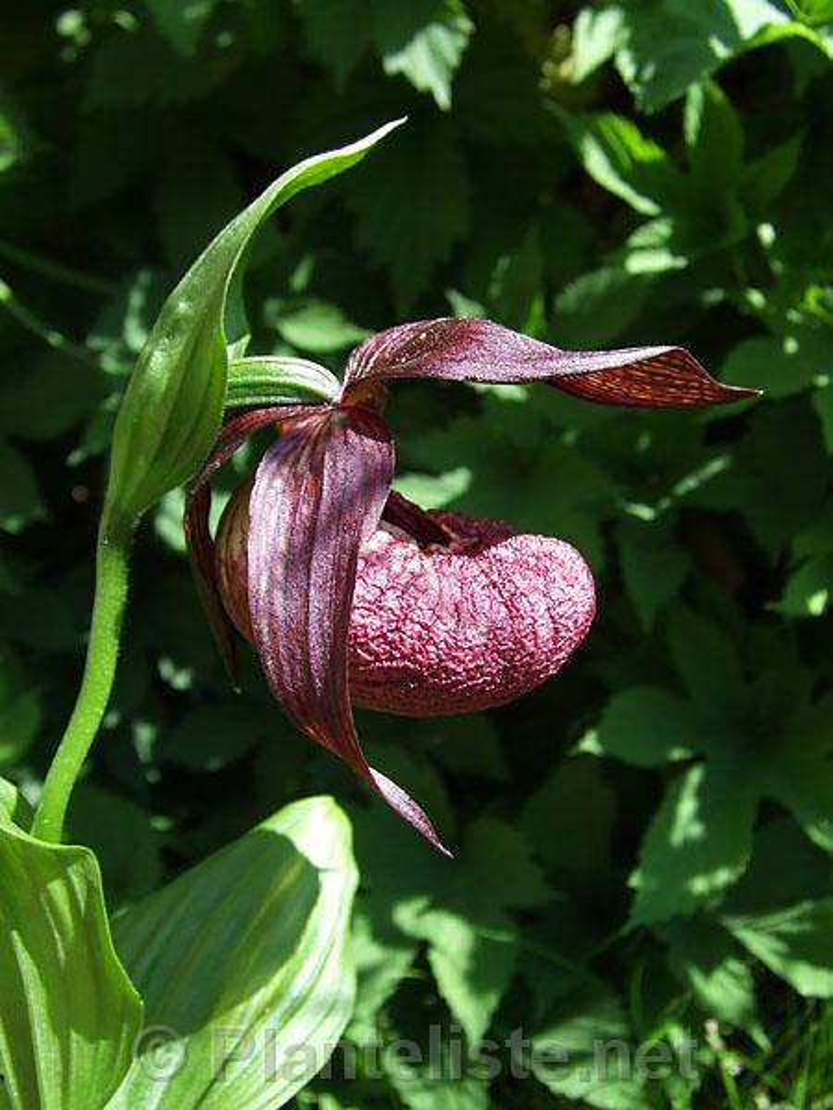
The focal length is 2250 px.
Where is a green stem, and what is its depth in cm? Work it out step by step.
Pixel: (91, 683)
Edges: (50, 842), (128, 528)
Size in pixels = √((128 − 50)² + (842 − 528)²) = 324 px
True size ≈ 4.5 cm
Depth = focal length × true size / size in pixels = 2250 × 4.5 / 324 = 31.2 cm
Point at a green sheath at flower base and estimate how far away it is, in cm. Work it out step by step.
Pixel: (198, 354)
Edges: (110, 513), (395, 121)
Size in pixels = √((395 − 110)² + (513 − 121)²) = 485 px
True size ≈ 6.2 cm
Depth = focal length × true size / size in pixels = 2250 × 6.2 / 485 = 28.8 cm
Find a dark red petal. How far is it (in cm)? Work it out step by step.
Pixel: (319, 576)
Edges: (308, 417), (430, 842)
Size in pixels = √((430 − 308)² + (842 − 417)²) = 442 px
True size ≈ 5.7 cm
Depth = focal length × true size / size in pixels = 2250 × 5.7 / 442 = 29.0 cm
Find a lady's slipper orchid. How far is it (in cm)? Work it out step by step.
Pixel: (397, 557)
Edges: (230, 668), (669, 346)
Size in pixels = √((669 − 230)² + (668 − 346)²) = 544 px
True size ≈ 7.1 cm
Depth = focal length × true size / size in pixels = 2250 × 7.1 / 544 = 29.4 cm
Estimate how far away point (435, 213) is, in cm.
43.6
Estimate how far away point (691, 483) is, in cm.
42.5
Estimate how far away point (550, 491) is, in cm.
40.7
